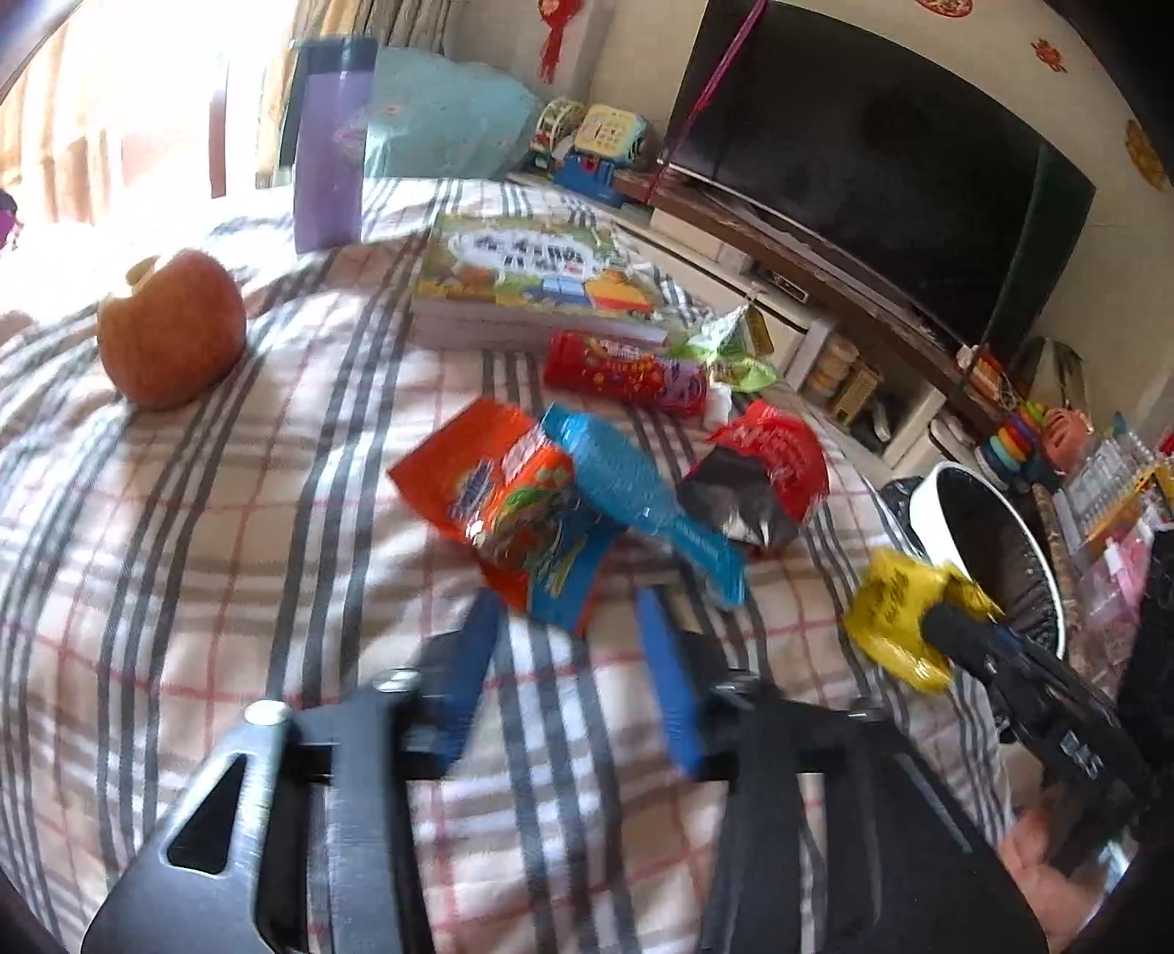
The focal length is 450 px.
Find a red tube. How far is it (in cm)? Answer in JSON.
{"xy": [624, 375], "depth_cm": 23.7}
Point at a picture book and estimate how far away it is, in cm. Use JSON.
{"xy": [536, 279], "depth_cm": 27.8}
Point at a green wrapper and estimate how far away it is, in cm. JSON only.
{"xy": [727, 353], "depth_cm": 27.5}
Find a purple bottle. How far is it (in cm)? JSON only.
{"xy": [331, 147], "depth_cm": 23.9}
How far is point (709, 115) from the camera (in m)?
1.008
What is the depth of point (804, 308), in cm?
103.0
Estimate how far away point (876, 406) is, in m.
1.095
